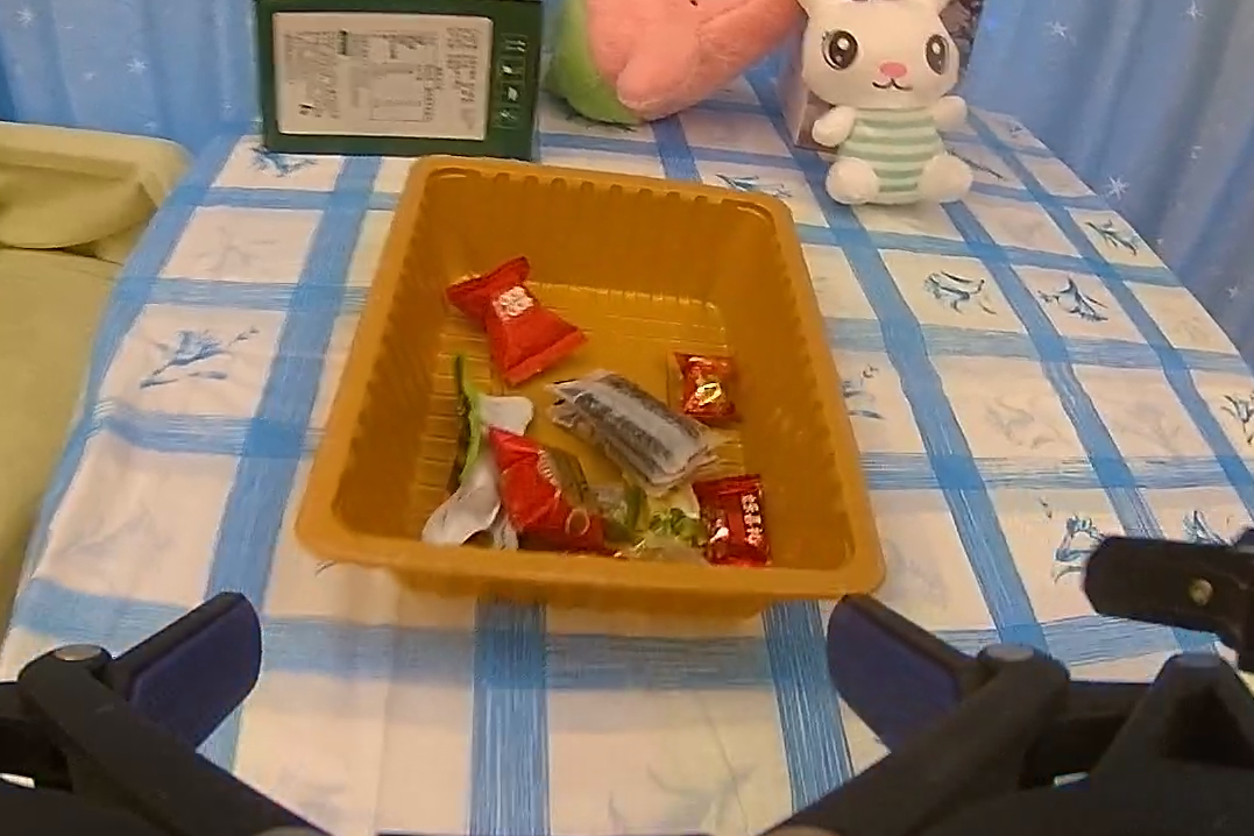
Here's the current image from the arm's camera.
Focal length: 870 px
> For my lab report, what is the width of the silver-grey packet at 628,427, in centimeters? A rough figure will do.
4 cm
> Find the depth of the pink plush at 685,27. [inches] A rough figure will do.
25 in
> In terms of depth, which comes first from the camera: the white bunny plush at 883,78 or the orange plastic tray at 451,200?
The orange plastic tray
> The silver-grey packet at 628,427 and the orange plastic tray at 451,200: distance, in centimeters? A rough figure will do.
18 cm
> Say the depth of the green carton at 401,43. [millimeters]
563 mm
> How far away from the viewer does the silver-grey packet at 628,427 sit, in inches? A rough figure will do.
15 in
